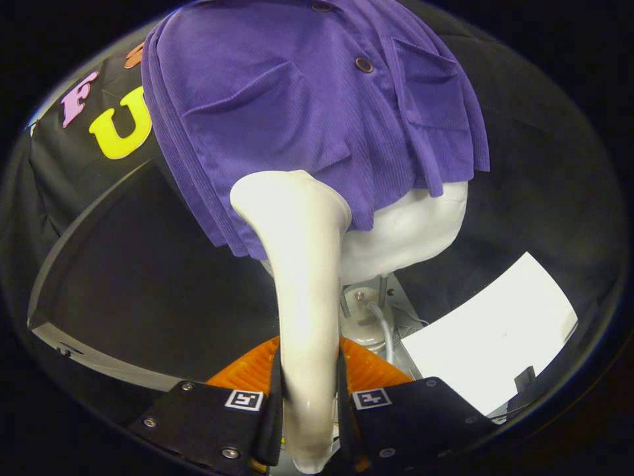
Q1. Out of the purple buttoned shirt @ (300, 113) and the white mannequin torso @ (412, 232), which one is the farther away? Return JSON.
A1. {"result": "white mannequin torso"}

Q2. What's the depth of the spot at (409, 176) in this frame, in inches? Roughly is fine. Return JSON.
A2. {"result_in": 8}

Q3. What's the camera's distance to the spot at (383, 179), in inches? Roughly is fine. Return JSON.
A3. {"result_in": 8}

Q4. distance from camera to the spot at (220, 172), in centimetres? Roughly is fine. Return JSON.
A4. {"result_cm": 20}

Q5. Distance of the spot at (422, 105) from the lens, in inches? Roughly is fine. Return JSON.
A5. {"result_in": 7}

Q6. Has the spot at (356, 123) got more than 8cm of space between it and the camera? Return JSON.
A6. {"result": true}

